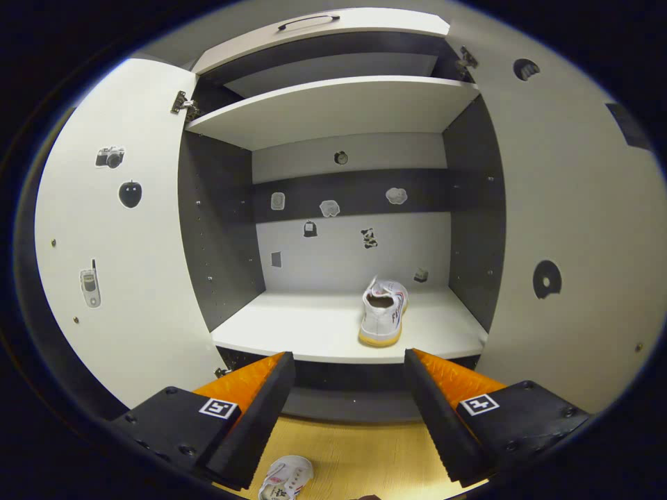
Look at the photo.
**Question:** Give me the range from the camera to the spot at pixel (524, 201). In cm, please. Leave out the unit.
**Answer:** 15.9

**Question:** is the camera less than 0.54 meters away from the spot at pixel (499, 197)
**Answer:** Yes

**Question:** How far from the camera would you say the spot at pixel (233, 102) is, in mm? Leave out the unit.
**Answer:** 370

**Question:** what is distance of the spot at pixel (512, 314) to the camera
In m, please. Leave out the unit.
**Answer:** 0.185

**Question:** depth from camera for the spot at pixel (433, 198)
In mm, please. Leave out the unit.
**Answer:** 472

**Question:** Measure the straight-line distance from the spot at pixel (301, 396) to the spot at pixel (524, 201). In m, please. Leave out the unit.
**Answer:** 0.559

